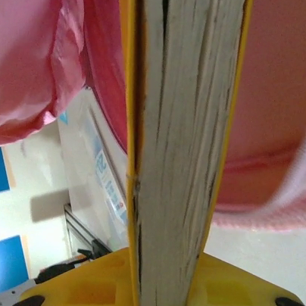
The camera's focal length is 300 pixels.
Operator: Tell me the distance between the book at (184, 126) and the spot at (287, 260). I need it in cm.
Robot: 22.6 centimetres
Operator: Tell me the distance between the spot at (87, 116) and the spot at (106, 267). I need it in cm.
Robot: 48.7 centimetres
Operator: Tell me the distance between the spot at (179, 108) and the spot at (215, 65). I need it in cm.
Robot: 1.0 centimetres
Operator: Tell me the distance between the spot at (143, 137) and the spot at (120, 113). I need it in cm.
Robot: 24.7 centimetres
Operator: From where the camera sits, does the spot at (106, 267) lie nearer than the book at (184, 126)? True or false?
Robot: false
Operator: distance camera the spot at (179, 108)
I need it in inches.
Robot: 1.9 inches
